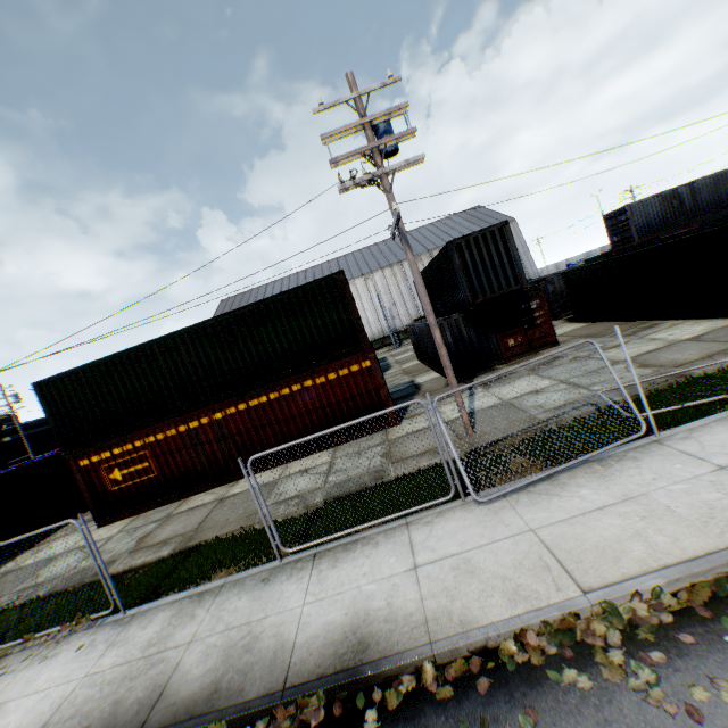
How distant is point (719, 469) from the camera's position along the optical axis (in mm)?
5414

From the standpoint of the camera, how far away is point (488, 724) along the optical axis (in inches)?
136

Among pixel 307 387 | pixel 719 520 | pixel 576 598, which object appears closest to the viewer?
pixel 576 598

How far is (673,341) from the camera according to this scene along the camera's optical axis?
11781 millimetres

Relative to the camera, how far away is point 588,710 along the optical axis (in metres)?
3.30

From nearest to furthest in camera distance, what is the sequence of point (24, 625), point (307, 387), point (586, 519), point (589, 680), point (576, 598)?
1. point (589, 680)
2. point (576, 598)
3. point (586, 519)
4. point (24, 625)
5. point (307, 387)

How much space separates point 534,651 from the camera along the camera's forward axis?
3.98 metres

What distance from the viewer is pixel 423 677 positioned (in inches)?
161

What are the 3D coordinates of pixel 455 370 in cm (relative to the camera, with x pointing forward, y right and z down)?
(1725, 434, 30)

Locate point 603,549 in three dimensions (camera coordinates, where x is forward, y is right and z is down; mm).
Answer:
(4719, 3104, 2411)

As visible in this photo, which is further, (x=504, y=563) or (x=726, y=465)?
(x=726, y=465)

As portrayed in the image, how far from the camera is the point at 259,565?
287 inches

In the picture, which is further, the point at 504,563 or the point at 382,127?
the point at 382,127

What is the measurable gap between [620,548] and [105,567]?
8.91 metres

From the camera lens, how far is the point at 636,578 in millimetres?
4168

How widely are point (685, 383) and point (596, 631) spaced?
7.58m

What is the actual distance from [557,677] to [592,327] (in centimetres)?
1834

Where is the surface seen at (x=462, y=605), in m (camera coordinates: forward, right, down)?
(4.64, 1.25, 3.08)

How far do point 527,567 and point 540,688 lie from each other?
56.7 inches

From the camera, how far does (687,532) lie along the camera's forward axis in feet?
14.8

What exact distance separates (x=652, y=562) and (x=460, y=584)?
230cm

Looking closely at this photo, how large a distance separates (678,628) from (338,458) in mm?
9332
